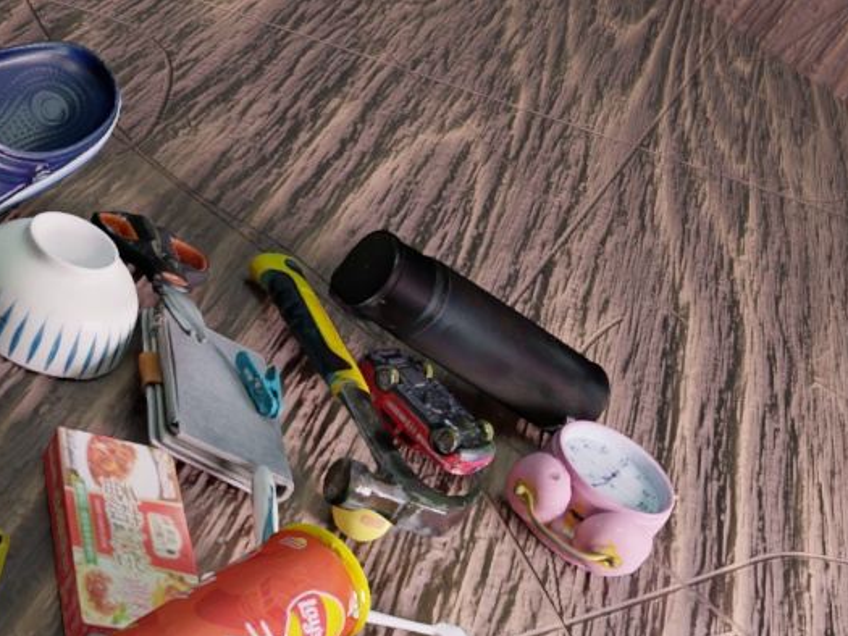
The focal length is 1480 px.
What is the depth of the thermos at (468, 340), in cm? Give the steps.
Edge pixels: (345, 255), (603, 414)
Actual size across the view: about 22.9 cm
Size in pixels = sqrt((603 - 345)^2 + (414 - 255)^2) = 303 px
Distance from the camera = focal length * actual size / size in pixels = 1480 * 22.9 / 303 = 111.9 cm
